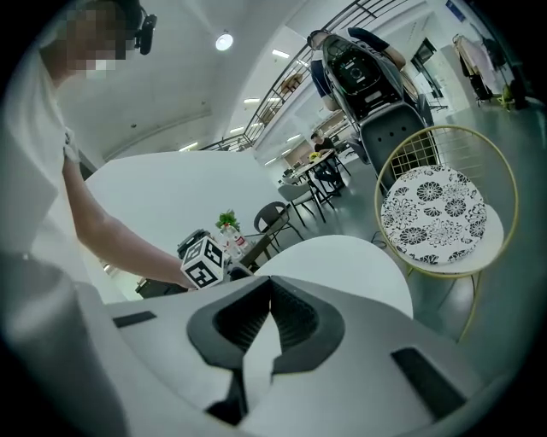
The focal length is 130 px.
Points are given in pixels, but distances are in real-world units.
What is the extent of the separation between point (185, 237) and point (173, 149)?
17.009 feet

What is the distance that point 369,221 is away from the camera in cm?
123.4

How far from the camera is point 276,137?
4657 mm

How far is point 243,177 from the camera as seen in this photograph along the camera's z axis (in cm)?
315.2

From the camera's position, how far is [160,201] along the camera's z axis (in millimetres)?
2025

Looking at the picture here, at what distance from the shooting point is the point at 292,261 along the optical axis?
42.2 cm

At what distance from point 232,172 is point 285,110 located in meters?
2.82

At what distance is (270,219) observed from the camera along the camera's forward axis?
6.633 feet

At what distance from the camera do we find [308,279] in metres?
0.31

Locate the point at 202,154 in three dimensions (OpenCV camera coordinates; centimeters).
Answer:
(-169.2, -146.1, 271.4)

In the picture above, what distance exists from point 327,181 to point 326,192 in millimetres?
259

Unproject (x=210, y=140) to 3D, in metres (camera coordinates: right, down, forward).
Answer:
(-3.113, -3.746, 5.612)

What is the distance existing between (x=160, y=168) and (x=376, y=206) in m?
3.39

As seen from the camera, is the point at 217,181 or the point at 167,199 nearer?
the point at 167,199

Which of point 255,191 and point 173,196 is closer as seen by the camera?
point 173,196

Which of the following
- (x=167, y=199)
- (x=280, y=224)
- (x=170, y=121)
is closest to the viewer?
(x=280, y=224)

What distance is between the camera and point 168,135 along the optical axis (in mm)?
4005
